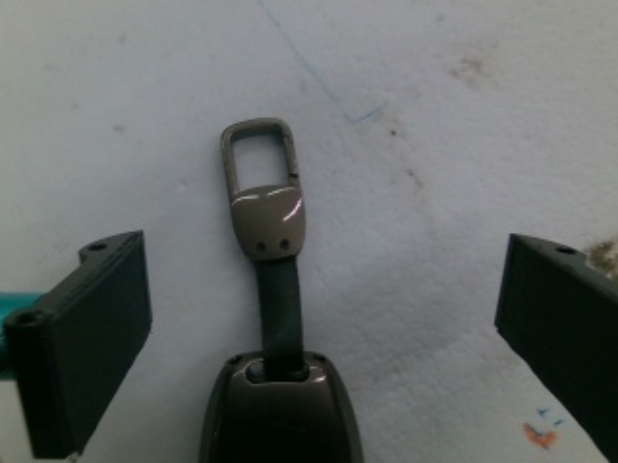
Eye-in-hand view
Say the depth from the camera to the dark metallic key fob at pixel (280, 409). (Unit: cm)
Maybe 9.9 cm.
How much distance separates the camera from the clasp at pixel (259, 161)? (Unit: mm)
128 mm, roughly.
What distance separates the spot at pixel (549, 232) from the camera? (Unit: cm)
Its depth is about 12.9 cm.
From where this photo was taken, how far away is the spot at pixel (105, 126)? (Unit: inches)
It's 5.0 in away.
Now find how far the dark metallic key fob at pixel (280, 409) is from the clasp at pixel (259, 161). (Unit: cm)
Best guess: 7.1 cm.
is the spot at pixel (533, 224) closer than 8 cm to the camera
No.
